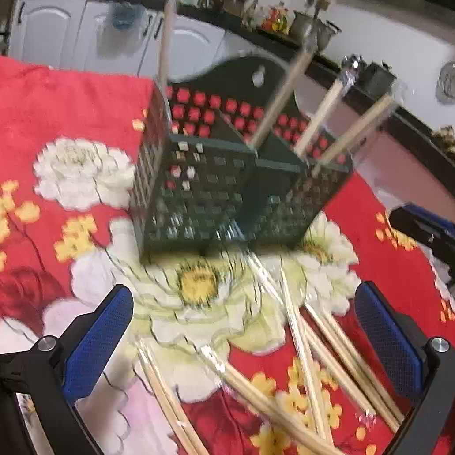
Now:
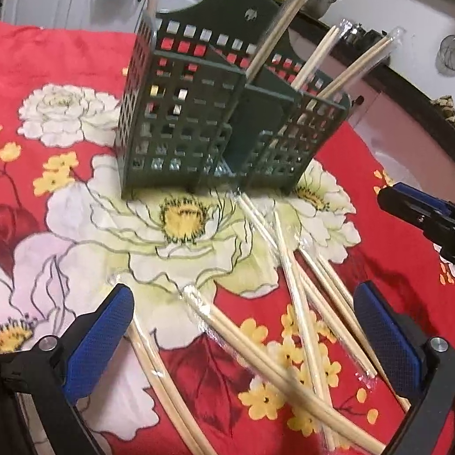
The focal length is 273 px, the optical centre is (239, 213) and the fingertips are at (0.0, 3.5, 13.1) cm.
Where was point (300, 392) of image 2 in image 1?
[303, 432]
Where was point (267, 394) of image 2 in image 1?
[275, 437]
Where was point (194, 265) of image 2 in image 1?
[209, 328]
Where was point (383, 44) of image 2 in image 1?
[385, 104]
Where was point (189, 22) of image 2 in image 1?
[198, 89]
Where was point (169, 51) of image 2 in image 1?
[181, 125]
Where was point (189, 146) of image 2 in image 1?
[202, 216]
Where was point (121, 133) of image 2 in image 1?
[137, 199]
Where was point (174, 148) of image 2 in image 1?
[188, 217]
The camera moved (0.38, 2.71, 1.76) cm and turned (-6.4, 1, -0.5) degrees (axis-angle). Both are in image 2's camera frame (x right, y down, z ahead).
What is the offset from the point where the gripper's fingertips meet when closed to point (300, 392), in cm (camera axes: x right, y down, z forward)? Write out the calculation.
Match in image 1: (303, 432)
Lens distortion: too large to triangulate
Estimated depth ≈ 14.1 cm
Right of the camera ≈ 3.8 cm
Down from the camera ≈ 11.2 cm
Offset = (right, down, depth) − fingertips = (3.8, 11.2, 14.1) − (0.0, 3.5, 13.1) = (3.8, 7.7, 1.0) cm
Would the fingertips close on that exact spot? no
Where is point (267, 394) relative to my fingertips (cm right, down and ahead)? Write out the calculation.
Match in image 1: (275, 437)
Lens distortion: too large to triangulate
Estimated depth ≈ 13.5 cm
Right of the camera ≈ 1.6 cm
Down from the camera ≈ 10.7 cm
Offset = (right, down, depth) − fingertips = (1.6, 10.7, 13.5) − (0.0, 3.5, 13.1) = (1.6, 7.2, 0.4) cm
Would the fingertips close on that exact spot? no
